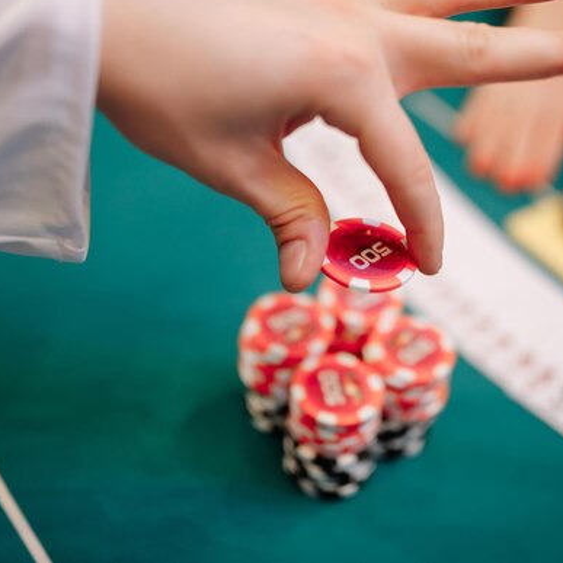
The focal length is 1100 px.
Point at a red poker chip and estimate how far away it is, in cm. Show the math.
Location: (287, 329)
Opposite edges: (240, 333), (335, 325)
Size in pixels = √((335 − 240)² + (333 − 325)²) = 95 px
Physical size ≈ 3.8 cm
Distance = focal length × physical size / size in pixels = 1100 × 3.8 / 95 = 44.0 cm
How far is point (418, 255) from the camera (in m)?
0.383
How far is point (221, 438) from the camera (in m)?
0.452
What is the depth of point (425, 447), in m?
0.462
